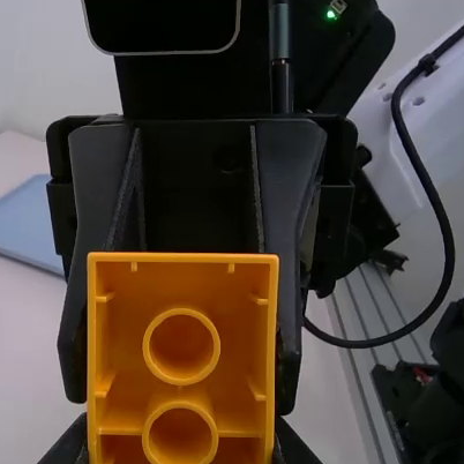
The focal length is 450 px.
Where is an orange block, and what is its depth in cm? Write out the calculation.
Location: (182, 323)
Endpoints: (88, 400), (274, 400)
Size in pixels = 274 - 88 = 186 px
True size ≈ 3.0 cm
Distance = focal length × true size / size in pixels = 450 × 3.0 / 186 = 7.3 cm
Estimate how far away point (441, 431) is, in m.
0.43
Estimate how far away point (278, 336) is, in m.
0.08
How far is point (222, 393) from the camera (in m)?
0.08
